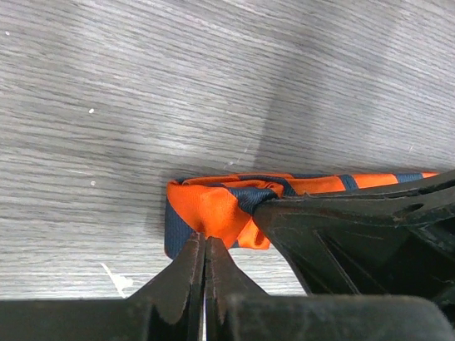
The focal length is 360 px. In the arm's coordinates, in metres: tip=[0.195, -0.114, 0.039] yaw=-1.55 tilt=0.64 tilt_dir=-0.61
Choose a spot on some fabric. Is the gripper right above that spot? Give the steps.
Fabric: pixel (213, 202)
Where the gripper would land: (180, 218)
Error right in the picture ~ 0.009 m
Error up in the picture ~ 0.014 m
Picture right, in the arm's axes = (cos(yaw), sin(yaw)) = (cos(-1.55), sin(-1.55)) = (0.021, -1.000)
Picture up, in the arm's axes = (-sin(yaw), cos(yaw)) = (1.000, 0.021)
Move = error right * picture right + error up * picture up = 0.009 * (0.021, -1.000) + 0.014 * (1.000, 0.021) = (0.014, -0.009) m
Goal = tip + move = (0.195, -0.114) + (0.014, -0.009) = (0.209, -0.123) m
Distance to move = sqrt(0.014**2 + (-0.009)**2) = 0.017 m
Lined up (within 0.02 m)? 0.017 < 0.02, so yes
